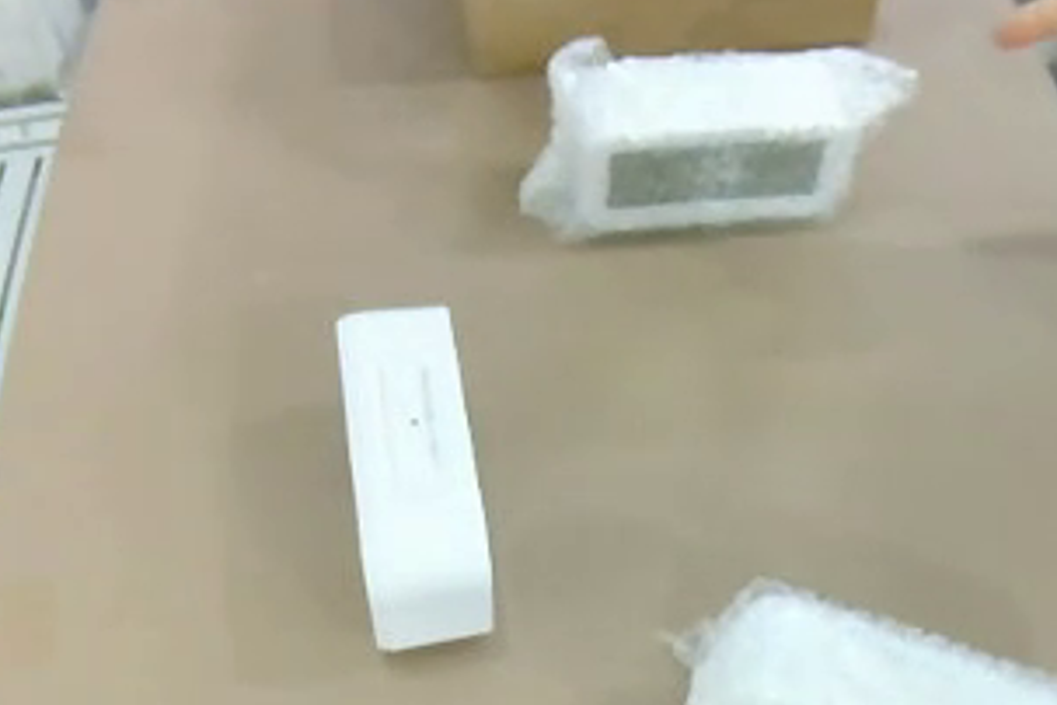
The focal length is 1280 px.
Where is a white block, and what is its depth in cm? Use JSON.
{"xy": [420, 518], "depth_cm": 46.7}
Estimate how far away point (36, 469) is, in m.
0.543
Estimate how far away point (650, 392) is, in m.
0.589
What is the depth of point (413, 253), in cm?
62.2
